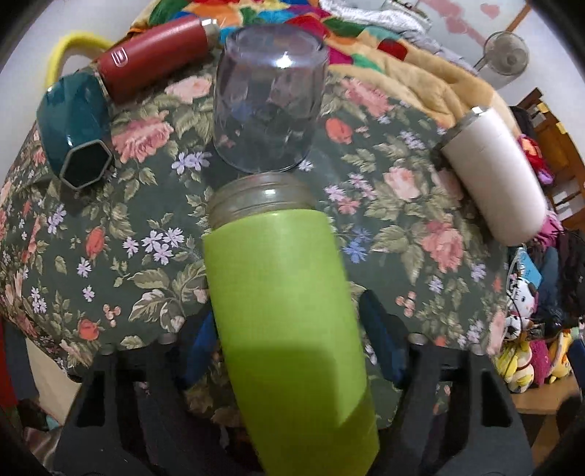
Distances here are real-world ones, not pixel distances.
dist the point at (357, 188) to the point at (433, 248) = 0.084 m
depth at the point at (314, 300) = 0.079 m
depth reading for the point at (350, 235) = 0.150 m
